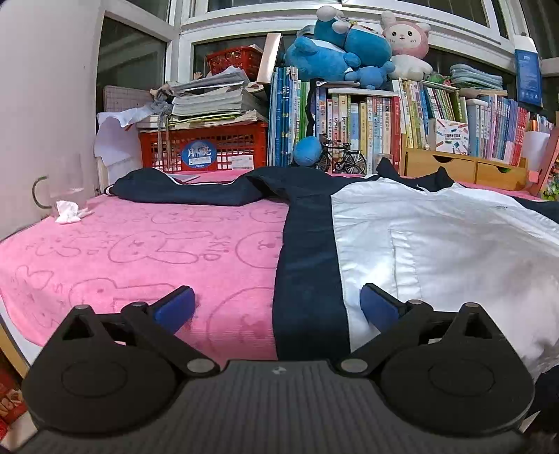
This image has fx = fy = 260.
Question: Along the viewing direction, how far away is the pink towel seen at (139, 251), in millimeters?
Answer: 219 mm.

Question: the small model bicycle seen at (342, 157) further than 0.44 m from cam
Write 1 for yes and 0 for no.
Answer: 1

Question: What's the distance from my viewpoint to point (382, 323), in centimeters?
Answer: 10.9 cm.

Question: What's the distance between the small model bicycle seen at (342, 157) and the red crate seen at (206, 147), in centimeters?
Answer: 36.1 cm.

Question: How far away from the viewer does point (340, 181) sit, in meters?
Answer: 0.463 m.

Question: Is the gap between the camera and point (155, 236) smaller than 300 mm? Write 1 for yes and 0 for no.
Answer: 1

